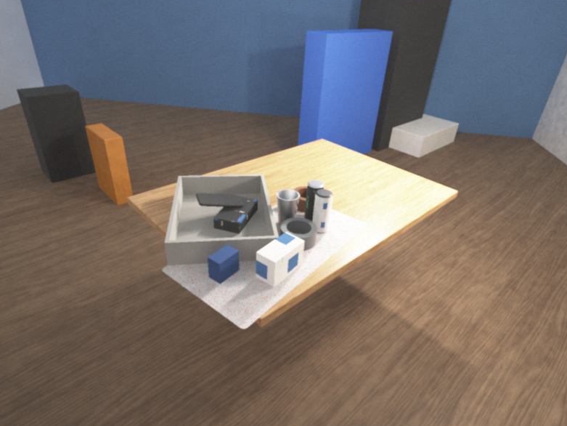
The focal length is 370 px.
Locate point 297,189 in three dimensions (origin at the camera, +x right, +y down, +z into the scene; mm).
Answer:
(49, -84, 1306)

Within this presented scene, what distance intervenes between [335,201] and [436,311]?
84.4 centimetres

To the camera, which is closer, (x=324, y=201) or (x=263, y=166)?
(x=324, y=201)

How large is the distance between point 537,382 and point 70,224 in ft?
8.120

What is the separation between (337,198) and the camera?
4.473ft

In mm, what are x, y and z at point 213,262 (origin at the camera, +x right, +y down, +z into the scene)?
(-174, 122, 916)

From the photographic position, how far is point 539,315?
176.1 cm

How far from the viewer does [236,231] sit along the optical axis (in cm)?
112.7

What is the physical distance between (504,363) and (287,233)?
1.182m

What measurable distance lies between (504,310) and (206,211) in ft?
4.982

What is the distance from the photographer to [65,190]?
2.562m

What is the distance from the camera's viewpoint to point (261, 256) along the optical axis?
0.920 meters

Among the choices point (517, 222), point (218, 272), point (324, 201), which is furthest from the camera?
point (517, 222)

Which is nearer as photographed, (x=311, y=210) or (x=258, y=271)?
(x=258, y=271)

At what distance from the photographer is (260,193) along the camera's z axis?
136.1 cm

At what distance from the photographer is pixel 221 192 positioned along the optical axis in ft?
4.379

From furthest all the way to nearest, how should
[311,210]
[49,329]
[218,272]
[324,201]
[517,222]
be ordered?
[517,222] → [49,329] → [311,210] → [324,201] → [218,272]

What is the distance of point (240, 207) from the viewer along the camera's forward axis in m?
1.184

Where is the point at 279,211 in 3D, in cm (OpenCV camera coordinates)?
(-1.4, -0.6, 115.1)

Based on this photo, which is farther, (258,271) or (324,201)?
(324,201)

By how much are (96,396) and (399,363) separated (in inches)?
45.26

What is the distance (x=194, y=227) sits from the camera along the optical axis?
3.757 ft

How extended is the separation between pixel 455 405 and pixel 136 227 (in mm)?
1852
